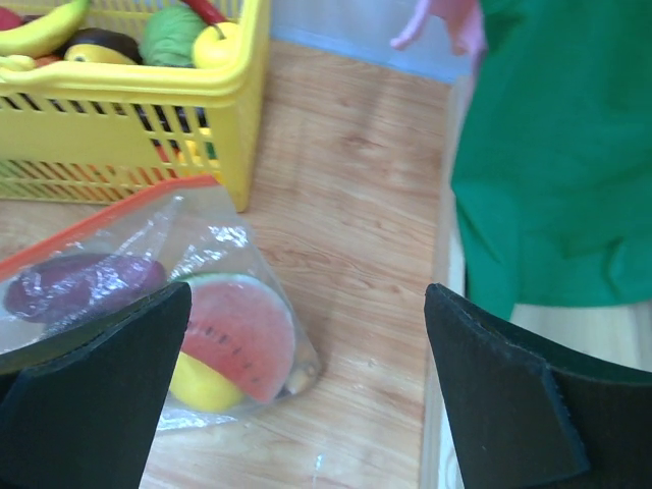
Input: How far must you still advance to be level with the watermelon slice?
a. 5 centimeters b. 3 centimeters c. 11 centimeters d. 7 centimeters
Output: d
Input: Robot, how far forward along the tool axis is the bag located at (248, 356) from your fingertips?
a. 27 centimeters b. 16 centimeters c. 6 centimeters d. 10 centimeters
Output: c
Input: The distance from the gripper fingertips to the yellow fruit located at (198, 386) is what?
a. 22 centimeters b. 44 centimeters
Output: a
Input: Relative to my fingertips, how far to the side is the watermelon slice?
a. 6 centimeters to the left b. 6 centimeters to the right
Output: a
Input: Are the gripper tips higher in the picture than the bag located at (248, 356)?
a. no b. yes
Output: b
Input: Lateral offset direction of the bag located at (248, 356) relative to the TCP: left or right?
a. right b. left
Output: b
